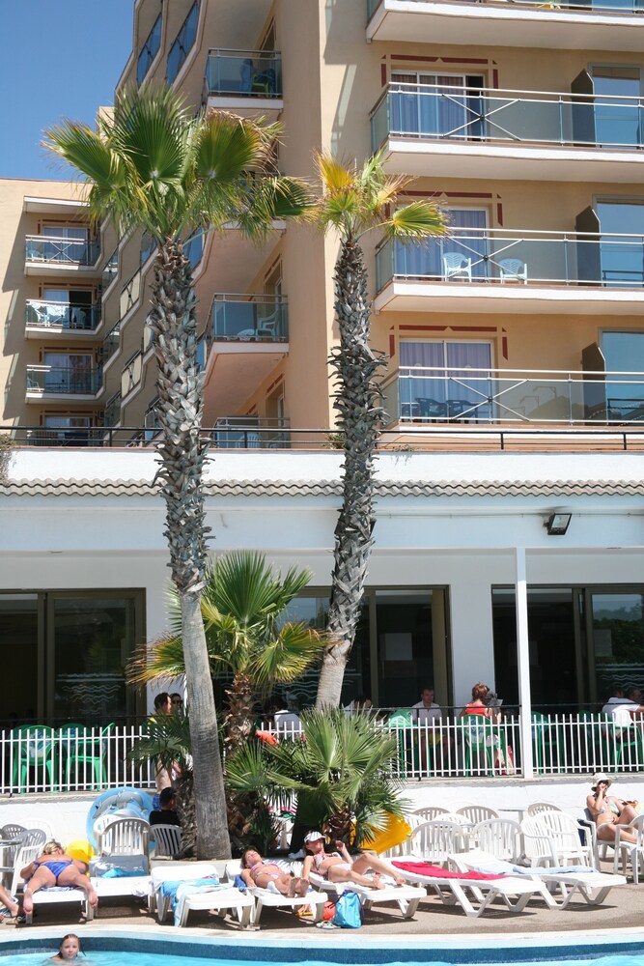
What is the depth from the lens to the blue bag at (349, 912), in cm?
1175.8
